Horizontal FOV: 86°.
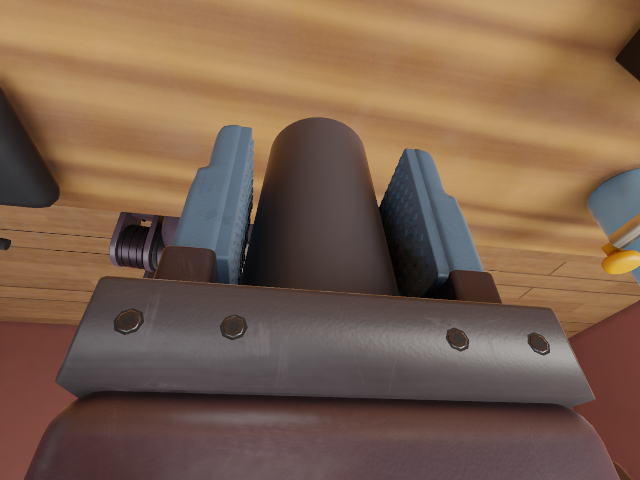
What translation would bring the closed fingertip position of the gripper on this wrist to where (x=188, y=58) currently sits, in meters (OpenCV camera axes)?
(-0.080, -0.087, 0.079)

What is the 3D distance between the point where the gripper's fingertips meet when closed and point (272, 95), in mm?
127

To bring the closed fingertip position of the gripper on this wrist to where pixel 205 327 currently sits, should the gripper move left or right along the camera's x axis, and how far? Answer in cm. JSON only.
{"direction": "left", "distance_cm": 2.1}

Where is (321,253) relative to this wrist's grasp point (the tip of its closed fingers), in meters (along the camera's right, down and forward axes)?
(0.000, 0.026, -0.039)

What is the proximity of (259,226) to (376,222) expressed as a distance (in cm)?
3.7

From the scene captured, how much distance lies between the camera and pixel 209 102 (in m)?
0.231

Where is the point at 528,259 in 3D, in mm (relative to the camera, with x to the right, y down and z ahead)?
(1039, 97, 1718)

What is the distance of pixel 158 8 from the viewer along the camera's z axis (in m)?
0.188

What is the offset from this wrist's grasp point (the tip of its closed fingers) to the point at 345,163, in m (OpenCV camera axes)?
(0.008, -0.004, -0.009)

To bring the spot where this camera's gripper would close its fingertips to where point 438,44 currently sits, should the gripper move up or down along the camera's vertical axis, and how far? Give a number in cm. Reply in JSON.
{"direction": "up", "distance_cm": 9.3}

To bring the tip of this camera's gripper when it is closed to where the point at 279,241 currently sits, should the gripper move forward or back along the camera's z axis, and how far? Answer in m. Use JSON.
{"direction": "back", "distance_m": 0.033}

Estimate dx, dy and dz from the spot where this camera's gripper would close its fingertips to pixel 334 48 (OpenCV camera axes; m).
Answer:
(0.008, -0.091, 0.076)

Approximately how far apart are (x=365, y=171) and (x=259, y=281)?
6.1cm

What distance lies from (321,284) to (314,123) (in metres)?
0.075

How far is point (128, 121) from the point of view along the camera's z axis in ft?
0.794

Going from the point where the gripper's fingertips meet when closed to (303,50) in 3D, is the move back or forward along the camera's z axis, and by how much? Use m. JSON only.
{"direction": "forward", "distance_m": 0.077}

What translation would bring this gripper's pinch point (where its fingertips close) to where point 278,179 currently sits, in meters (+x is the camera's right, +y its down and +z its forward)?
(-0.015, 0.002, -0.012)

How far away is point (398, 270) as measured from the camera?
11.2 cm

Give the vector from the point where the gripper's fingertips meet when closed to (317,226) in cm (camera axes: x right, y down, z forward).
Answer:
(-0.1, 1.9, -3.2)

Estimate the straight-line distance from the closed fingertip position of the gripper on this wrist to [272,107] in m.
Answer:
0.130
